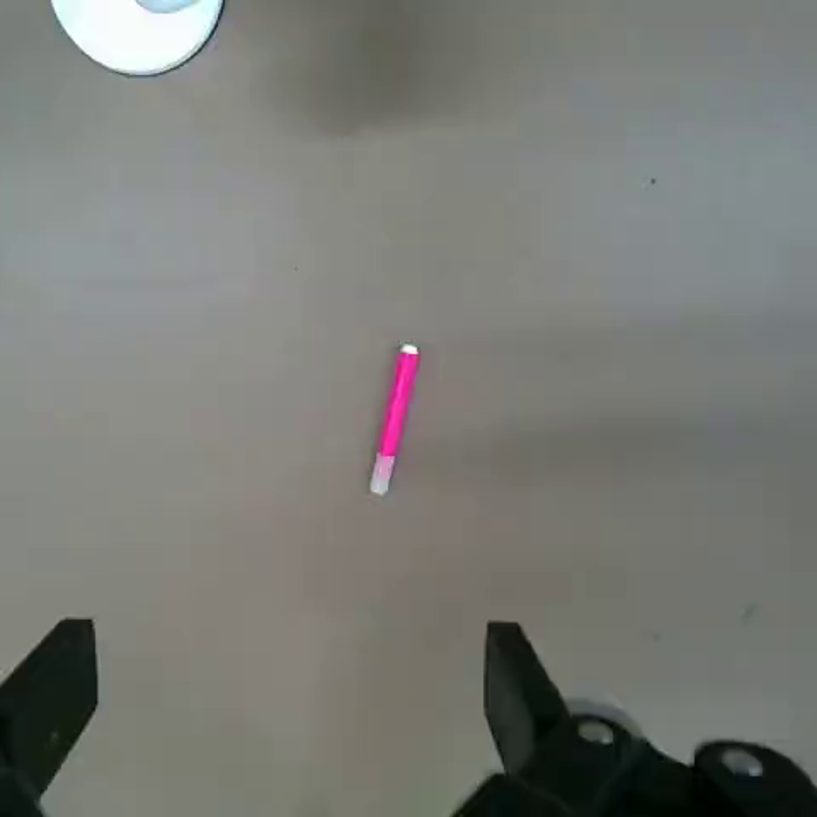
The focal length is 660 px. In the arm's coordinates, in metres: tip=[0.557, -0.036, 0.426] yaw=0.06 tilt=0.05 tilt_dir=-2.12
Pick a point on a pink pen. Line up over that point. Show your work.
Pink pen: at (407, 353)
Spot straight below the gripper: (341, 396)
Gap right in the picture ≈ 0.056 m
Gap up in the picture ≈ 0.038 m
Picture right, in the arm's axes = (cos(yaw), sin(yaw)) = (cos(0.06), sin(0.06)) = (0.998, 0.060)
Picture up, in the arm's axes = (-sin(yaw), cos(yaw)) = (-0.060, 0.998)
Move = gap right × picture right + gap up × picture up = 0.056 × (0.998, 0.060) + 0.038 × (-0.060, 0.998) = (0.054, 0.041) m
Goal = tip + move = (0.557, -0.036) + (0.054, 0.041) = (0.611, 0.005) m
Length of the move = √(0.054² + 0.041²) = 0.068 m
Already lined up (within 0.02 m)? 0.068 ≥ 0.02, so no
